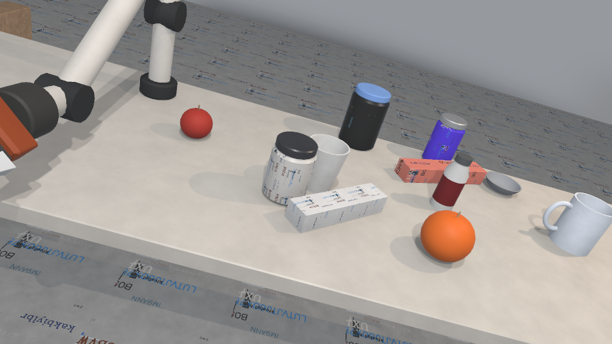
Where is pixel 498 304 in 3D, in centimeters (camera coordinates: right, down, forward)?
(28.6, 19.7, 65.6)

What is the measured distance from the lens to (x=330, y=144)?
0.802 metres

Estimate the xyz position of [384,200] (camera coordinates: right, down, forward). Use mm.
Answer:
(139, 50, 775)

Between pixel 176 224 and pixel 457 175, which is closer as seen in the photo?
pixel 176 224

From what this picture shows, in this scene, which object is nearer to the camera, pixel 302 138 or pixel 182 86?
pixel 302 138

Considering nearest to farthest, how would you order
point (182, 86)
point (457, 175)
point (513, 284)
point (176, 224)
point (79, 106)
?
point (176, 224), point (79, 106), point (513, 284), point (457, 175), point (182, 86)

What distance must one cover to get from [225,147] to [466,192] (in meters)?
0.521

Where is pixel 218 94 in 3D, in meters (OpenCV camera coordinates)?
(-0.210, -0.186, 1.057)

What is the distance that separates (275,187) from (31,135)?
13.51 inches

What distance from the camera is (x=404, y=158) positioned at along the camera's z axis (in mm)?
932

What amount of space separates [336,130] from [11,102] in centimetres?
67.4

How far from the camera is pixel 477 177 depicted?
985 mm

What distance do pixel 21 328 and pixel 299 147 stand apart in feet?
3.564

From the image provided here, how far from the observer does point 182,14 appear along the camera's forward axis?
2.923ft

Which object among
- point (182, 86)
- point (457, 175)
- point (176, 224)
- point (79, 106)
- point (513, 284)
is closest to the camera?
point (176, 224)

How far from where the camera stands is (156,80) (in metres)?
0.937

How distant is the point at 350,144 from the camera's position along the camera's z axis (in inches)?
38.68

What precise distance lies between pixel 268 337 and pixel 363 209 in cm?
86.9

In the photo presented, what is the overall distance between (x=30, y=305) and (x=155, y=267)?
38.7cm

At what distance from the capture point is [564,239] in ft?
2.760

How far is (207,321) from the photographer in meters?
1.433

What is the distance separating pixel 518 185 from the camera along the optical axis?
1.000m
